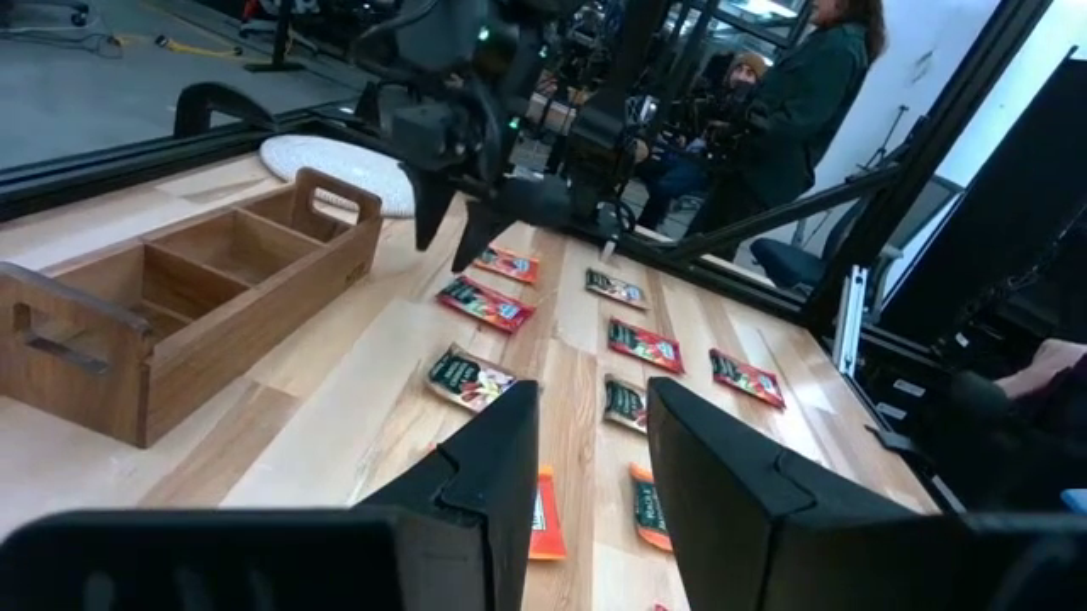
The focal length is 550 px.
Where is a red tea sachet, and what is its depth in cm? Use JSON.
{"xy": [466, 296], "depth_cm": 48.6}
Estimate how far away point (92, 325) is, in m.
0.23
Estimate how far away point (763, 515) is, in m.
0.06
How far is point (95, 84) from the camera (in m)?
2.40
